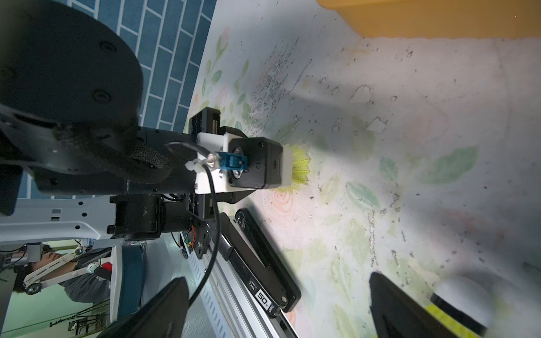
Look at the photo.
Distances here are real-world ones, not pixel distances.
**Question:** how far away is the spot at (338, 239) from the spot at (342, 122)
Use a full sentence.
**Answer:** The Euclidean distance from the spot at (342, 122) to the spot at (338, 239) measures 11.5 centimetres.

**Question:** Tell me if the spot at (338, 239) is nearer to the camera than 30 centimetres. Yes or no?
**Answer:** yes

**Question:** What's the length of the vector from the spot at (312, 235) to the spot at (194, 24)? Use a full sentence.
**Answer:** A string stretched from the spot at (312, 235) to the spot at (194, 24) would measure 62.5 centimetres.

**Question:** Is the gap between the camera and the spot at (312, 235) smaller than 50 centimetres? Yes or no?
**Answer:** yes

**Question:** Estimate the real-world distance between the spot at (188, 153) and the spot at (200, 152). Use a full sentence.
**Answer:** The estimated distance from the spot at (200, 152) to the spot at (188, 153) is 1.8 centimetres.

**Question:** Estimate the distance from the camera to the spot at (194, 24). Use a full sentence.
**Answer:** The spot at (194, 24) sits 54.0 centimetres from the camera.

